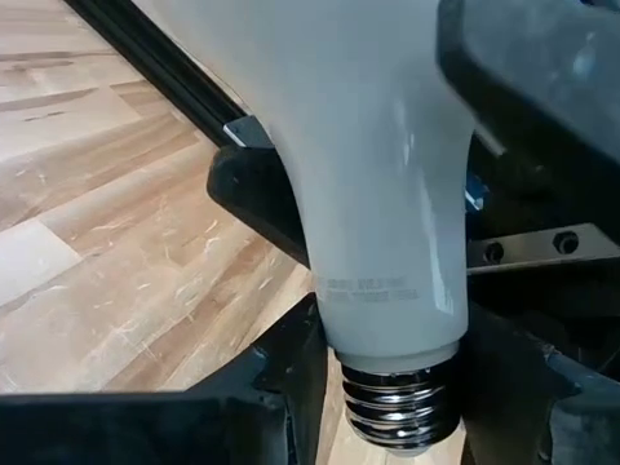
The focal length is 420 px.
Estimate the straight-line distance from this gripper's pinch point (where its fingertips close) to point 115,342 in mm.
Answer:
206

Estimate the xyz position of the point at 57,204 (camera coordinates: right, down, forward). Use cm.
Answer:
(-16.7, -1.8, 28.9)

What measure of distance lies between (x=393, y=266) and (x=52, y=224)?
0.269 m

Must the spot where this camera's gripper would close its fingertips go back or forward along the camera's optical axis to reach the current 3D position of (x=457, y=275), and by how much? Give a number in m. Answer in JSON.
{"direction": "back", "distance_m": 0.028}

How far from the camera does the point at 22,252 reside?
0.255 metres

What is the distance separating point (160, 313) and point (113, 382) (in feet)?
0.189

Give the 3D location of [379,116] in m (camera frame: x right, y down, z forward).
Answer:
(0.012, -0.020, 0.071)

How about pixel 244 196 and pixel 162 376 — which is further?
pixel 162 376

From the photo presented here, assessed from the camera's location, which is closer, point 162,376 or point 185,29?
point 185,29

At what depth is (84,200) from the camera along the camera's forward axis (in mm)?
305

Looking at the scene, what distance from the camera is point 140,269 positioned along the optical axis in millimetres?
301

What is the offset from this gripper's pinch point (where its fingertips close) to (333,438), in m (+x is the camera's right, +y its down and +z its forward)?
(0.001, 0.139, 0.212)

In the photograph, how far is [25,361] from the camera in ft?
0.729

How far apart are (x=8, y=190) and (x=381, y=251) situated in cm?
28.2

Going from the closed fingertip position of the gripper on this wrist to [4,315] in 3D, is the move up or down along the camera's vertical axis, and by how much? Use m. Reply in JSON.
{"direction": "down", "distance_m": 0.023}

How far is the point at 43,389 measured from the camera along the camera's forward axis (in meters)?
0.219

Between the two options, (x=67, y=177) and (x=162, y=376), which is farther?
(x=67, y=177)

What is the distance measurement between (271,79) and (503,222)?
8.6cm

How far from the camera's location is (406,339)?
0.080 metres

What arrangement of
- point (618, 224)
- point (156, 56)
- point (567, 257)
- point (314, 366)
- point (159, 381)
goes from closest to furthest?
point (618, 224), point (314, 366), point (567, 257), point (159, 381), point (156, 56)

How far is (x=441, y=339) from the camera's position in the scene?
8.0 cm

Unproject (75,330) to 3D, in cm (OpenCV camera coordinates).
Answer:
(-13.3, 5.6, 24.8)

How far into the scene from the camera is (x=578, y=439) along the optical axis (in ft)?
0.158

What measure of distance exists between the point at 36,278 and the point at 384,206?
24.6cm

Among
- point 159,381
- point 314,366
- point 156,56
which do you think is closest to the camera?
point 314,366

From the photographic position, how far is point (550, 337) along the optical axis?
112mm

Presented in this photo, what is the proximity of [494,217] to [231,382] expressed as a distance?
0.099m
